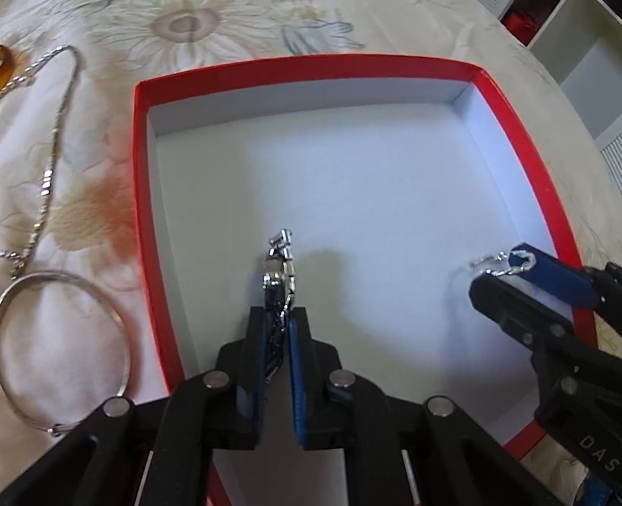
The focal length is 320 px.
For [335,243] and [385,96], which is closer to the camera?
[335,243]

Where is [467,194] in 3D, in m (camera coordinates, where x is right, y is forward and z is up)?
(0.097, 0.179, 0.034)

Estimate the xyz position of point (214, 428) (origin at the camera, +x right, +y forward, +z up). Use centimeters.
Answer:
(-2.2, 6.7, -4.3)

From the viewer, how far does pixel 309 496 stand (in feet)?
0.342

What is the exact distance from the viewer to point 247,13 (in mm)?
188

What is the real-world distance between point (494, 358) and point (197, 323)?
0.150 metres

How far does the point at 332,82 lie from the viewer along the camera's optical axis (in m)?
0.148

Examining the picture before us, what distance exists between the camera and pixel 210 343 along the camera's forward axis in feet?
0.380

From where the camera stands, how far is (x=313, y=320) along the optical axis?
0.421 feet

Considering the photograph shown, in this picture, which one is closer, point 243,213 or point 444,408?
point 444,408

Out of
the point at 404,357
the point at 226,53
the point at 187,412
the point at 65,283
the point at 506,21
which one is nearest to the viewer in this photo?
the point at 187,412

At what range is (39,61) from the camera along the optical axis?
0.417 ft

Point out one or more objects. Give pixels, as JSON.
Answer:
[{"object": "wardrobe", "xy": [621, 36]}, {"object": "hoop", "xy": [496, 262]}, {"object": "silver chain bracelet", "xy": [277, 269]}, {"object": "silver necklace", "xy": [45, 171]}, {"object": "large silver bangle", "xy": [61, 351]}]

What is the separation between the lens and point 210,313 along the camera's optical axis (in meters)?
0.120

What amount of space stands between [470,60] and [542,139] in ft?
0.345

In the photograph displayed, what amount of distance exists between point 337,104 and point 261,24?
3.71 inches

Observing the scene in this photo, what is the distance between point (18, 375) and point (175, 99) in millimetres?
140

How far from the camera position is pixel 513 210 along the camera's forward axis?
0.178 m
